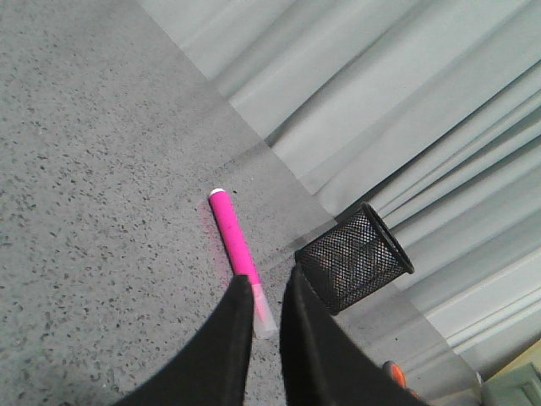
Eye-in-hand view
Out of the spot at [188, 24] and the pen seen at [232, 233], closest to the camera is the pen seen at [232, 233].
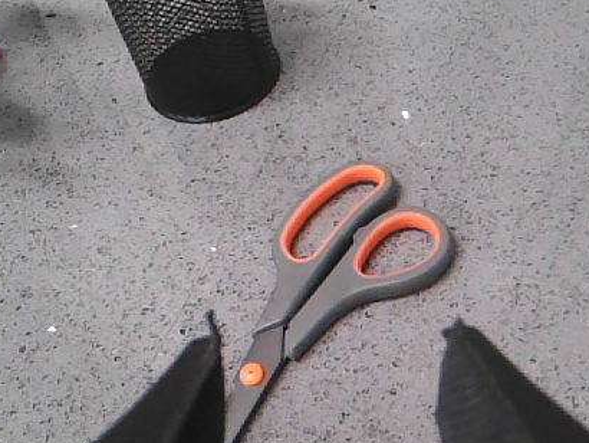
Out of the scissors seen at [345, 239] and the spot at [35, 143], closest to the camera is the scissors seen at [345, 239].
